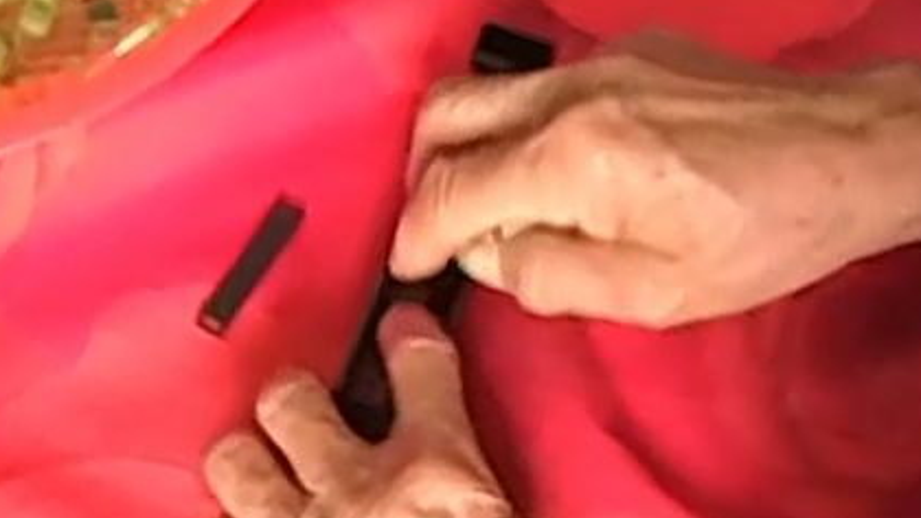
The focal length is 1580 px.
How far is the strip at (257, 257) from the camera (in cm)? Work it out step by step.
Endpoints: (297, 201), (206, 334)
Real size ≈ 4.8 cm
Size in pixels = √((297 - 206)² + (334 - 201)²) = 161 px
Distance from the camera = focal length × real size / size in pixels = 1580 × 4.8 / 161 = 47.1 cm
